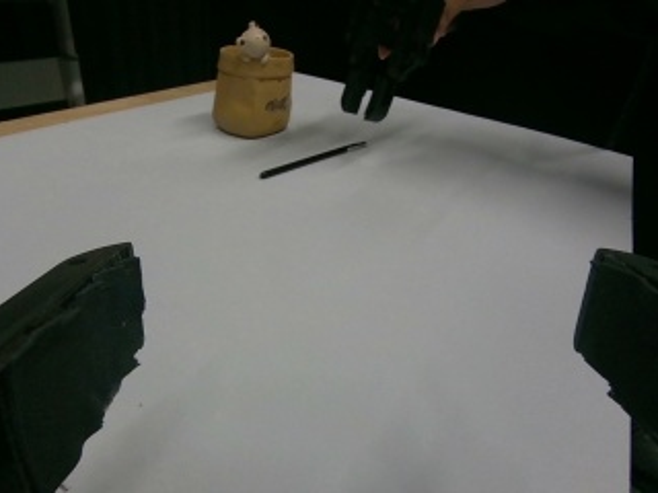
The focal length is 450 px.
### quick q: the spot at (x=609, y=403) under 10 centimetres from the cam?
No

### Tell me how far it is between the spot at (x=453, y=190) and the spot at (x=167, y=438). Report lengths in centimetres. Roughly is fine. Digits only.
32

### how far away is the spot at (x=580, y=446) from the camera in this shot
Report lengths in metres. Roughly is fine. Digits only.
0.19

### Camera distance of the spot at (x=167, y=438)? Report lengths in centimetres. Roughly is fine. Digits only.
17

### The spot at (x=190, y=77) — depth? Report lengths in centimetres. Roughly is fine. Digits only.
271

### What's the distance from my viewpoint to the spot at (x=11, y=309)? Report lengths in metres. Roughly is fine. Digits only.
0.06

